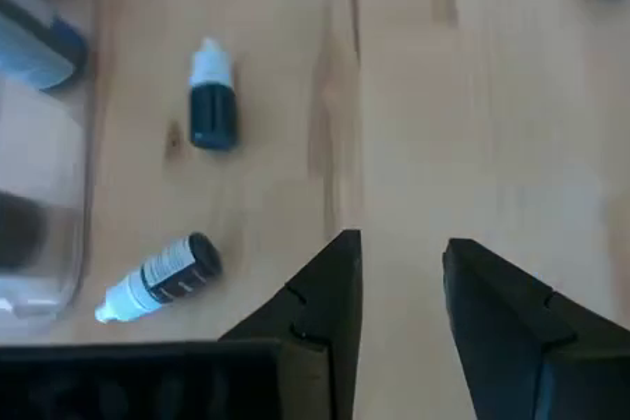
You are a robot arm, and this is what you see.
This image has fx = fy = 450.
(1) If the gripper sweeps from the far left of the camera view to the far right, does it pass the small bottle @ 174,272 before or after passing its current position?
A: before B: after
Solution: A: before
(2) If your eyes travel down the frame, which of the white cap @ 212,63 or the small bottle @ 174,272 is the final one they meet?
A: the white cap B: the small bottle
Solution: B: the small bottle
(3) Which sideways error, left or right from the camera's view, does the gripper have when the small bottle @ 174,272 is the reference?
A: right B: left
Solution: A: right
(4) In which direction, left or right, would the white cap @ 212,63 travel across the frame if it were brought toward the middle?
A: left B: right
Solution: B: right
